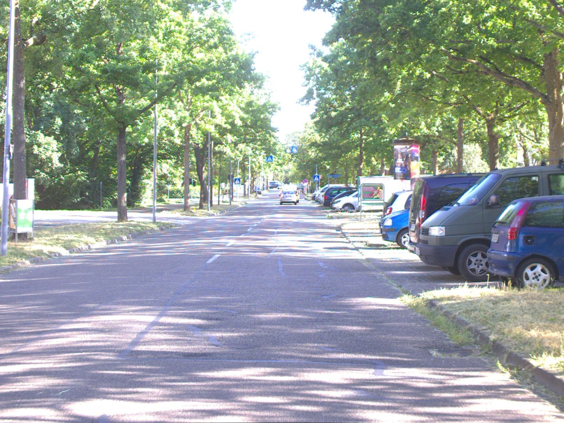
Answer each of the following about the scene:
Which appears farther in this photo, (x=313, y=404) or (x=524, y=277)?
(x=524, y=277)

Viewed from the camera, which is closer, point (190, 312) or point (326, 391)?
point (326, 391)

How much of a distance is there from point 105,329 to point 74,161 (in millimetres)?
63599

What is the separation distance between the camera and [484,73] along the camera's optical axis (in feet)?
141

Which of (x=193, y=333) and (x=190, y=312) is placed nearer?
(x=193, y=333)

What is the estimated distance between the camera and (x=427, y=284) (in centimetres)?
2018

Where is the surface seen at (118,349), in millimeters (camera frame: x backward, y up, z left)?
(-11777, -1344, 1600)

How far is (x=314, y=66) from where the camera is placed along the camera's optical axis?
262ft

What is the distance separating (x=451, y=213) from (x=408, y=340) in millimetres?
8043

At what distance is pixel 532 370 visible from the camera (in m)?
10.4

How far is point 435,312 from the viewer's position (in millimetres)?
15178

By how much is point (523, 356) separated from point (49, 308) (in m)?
7.61

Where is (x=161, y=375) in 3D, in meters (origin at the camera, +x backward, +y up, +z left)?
(-10.18, -1.37, 1.02)

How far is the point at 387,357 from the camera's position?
38.4 ft

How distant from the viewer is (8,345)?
12701 mm

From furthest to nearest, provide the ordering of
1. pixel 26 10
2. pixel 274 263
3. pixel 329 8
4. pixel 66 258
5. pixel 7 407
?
pixel 329 8 → pixel 26 10 → pixel 66 258 → pixel 274 263 → pixel 7 407

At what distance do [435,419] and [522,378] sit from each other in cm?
221

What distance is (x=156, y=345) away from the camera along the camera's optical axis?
12149 millimetres

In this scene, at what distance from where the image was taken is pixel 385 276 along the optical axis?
21.9 metres

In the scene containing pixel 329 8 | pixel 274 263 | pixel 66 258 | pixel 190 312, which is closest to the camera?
pixel 190 312

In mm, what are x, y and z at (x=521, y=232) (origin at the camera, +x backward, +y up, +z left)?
(-17536, -296, -3460)

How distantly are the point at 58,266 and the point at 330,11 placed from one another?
17.3 metres

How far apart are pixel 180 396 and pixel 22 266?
1760 centimetres
